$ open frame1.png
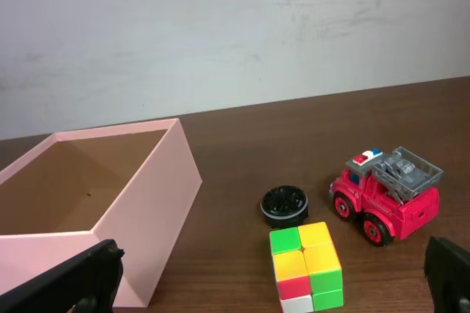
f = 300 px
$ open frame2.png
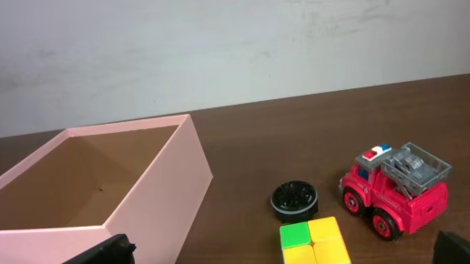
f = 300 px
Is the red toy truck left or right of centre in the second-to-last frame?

right

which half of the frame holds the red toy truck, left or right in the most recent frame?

right

